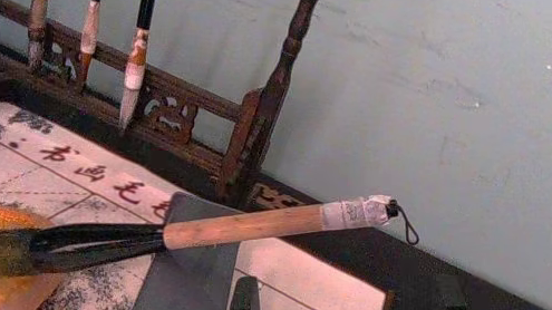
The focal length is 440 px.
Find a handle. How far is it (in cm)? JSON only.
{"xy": [359, 212], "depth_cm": 20.6}
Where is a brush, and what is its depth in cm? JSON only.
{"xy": [67, 248], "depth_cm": 22.8}
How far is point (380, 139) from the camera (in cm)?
42.2
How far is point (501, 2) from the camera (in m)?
0.352
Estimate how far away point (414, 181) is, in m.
0.427
